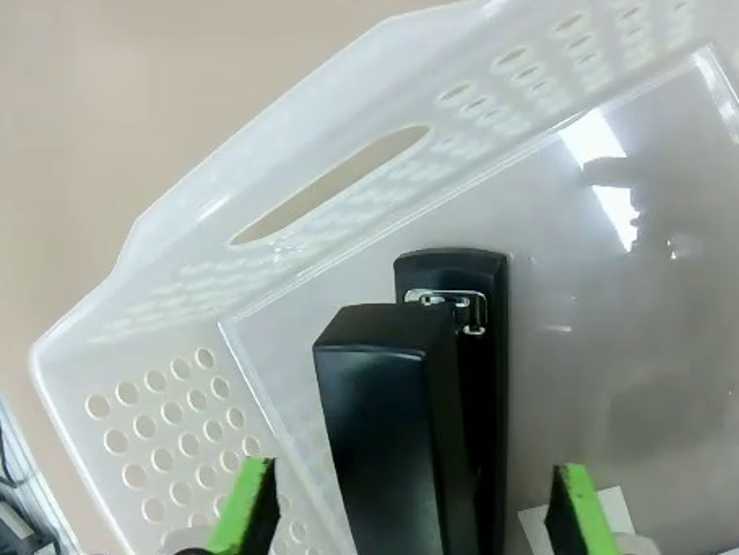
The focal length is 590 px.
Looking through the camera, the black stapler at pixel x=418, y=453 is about 13 cm away.
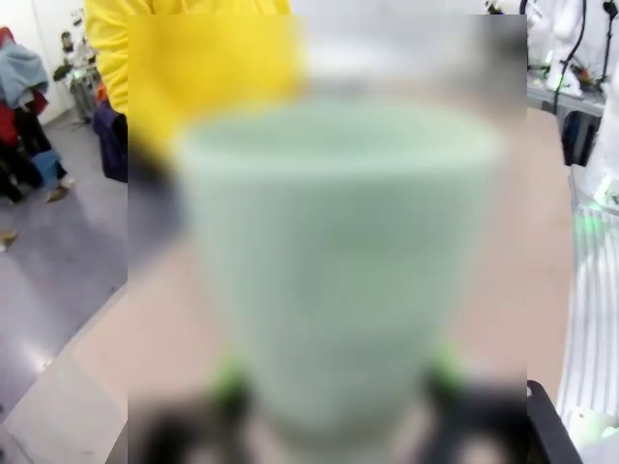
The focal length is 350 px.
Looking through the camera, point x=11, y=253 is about 201 cm away.
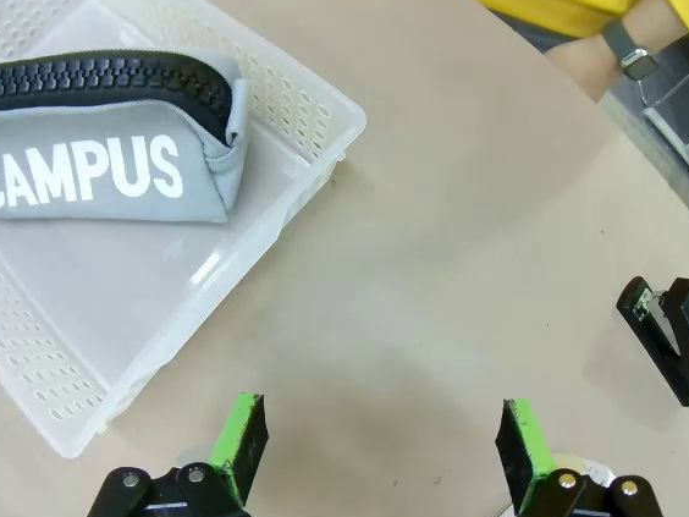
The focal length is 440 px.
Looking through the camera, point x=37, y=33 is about 26 cm away.
